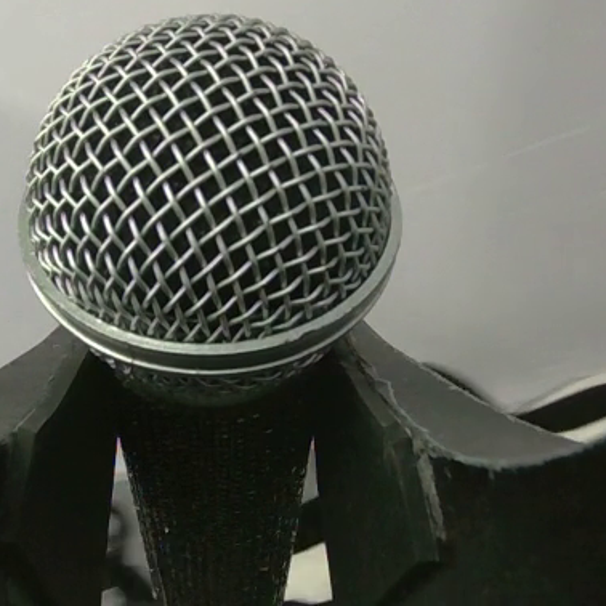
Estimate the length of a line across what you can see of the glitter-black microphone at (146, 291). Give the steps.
Physical size ≈ 4.4 cm
Edges: (22, 250), (327, 351)
Size in pixels = √((327 - 22)² + (351 - 250)²) = 321 px
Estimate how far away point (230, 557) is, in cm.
14.2
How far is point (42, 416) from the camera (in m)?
0.082
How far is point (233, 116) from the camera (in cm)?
8.5
